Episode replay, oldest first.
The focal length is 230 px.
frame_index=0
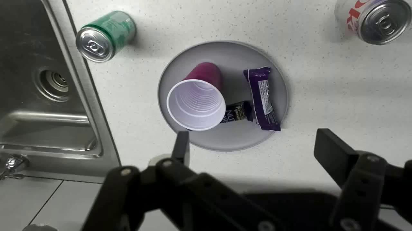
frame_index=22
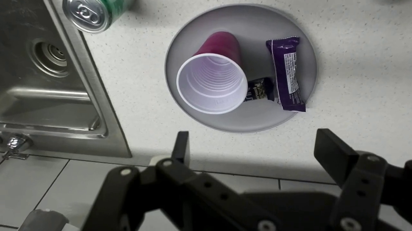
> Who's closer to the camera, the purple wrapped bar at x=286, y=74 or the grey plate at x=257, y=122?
the purple wrapped bar
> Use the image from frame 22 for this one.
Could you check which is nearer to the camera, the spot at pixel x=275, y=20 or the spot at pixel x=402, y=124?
the spot at pixel x=275, y=20
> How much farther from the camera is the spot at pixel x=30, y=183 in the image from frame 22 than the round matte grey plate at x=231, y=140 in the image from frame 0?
4.2 inches
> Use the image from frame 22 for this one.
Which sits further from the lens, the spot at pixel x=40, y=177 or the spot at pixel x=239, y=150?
the spot at pixel x=40, y=177
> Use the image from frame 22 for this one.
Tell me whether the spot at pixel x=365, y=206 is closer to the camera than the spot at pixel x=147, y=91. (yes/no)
yes
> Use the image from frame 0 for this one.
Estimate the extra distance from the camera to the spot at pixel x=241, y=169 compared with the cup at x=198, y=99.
6.4 inches
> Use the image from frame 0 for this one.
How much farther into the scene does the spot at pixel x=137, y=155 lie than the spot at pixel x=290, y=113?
5.2 inches
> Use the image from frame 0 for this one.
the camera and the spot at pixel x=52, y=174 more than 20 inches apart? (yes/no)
yes
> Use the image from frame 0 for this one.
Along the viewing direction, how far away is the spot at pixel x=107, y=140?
23.8 inches
